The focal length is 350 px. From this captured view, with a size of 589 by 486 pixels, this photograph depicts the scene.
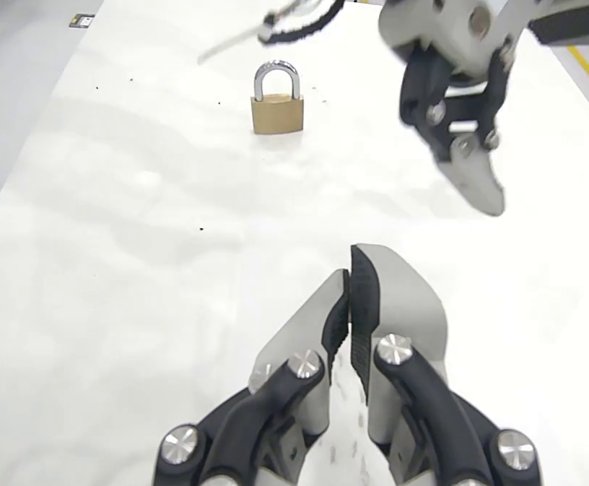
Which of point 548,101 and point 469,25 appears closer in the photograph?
point 469,25

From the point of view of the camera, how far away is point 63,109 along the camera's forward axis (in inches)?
13.27

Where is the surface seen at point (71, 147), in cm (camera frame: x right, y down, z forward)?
(-18.7, -8.1, 30.8)

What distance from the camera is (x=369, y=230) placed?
266mm

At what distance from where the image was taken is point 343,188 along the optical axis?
11.41 inches

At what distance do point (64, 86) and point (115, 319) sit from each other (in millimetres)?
268

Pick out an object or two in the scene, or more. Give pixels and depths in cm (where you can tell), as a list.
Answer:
- table [86, 281]: 23.6 cm
- lock [279, 114]: 30.8 cm
- steel shackle [276, 79]

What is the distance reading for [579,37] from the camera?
0.193 metres

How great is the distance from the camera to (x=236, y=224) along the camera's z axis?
26.5 centimetres

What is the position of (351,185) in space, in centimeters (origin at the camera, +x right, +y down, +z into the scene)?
(5.0, -5.0, 29.2)

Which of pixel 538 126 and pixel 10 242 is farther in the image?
pixel 538 126

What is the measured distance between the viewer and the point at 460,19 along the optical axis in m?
0.130

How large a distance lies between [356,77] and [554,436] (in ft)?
1.224

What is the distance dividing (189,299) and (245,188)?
10.2 cm

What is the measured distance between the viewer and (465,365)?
20.5 cm

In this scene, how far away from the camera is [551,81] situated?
40.9 cm

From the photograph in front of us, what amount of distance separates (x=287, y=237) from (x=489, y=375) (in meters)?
0.166

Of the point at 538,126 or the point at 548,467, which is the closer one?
the point at 548,467
